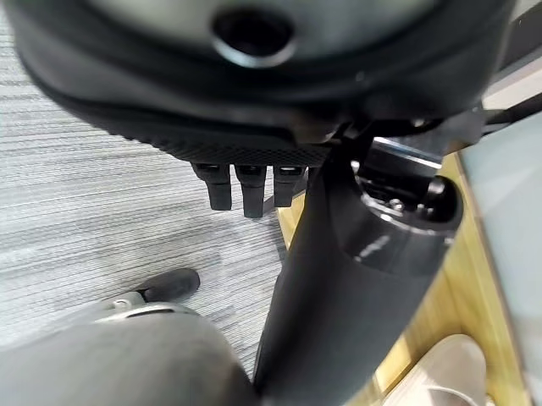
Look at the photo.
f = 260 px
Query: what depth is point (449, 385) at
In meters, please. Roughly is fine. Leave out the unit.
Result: 0.32
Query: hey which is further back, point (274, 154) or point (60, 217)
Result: point (60, 217)
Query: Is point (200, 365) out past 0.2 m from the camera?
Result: no
